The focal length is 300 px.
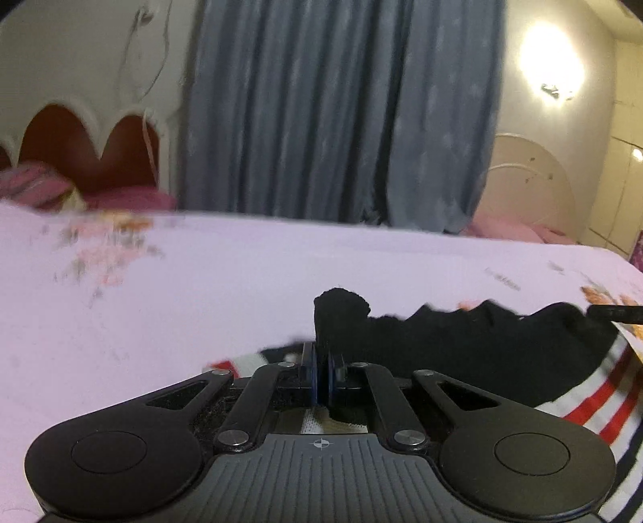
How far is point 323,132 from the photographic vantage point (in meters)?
1.266

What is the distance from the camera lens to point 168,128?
3.644ft

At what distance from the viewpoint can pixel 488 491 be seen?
0.129 feet

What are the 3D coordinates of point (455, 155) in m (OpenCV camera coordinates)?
(0.701, -0.650, 1.408)

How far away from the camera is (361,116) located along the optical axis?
4.107 feet

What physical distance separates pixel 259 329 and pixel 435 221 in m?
1.499

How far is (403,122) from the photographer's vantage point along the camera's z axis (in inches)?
50.43

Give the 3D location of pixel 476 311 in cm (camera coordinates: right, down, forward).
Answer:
(16.3, 3.6, 29.1)

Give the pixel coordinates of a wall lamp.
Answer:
[554,68]

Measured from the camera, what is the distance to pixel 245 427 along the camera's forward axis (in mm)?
63

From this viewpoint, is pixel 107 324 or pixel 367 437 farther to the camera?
pixel 107 324

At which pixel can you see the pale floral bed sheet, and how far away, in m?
[201,289], 0.254 m

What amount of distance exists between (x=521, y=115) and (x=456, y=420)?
209.5cm

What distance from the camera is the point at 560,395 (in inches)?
7.20

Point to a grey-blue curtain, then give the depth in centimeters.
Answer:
(343, 111), 125.6 centimeters

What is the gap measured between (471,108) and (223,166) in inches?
51.75

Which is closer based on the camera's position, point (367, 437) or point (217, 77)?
point (367, 437)

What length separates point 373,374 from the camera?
9.6cm

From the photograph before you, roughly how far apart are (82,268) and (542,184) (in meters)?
2.388
